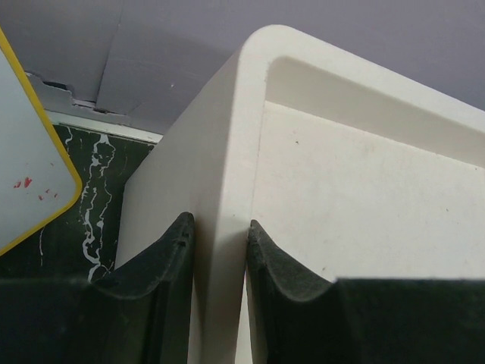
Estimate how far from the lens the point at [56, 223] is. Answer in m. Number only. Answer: 0.332
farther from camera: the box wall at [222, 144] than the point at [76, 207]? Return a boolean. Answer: false
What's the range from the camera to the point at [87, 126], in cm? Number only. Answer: 38.6
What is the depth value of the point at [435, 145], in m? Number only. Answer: 0.220
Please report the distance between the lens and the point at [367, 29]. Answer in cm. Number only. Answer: 26.0
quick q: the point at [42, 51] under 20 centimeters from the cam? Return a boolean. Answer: false
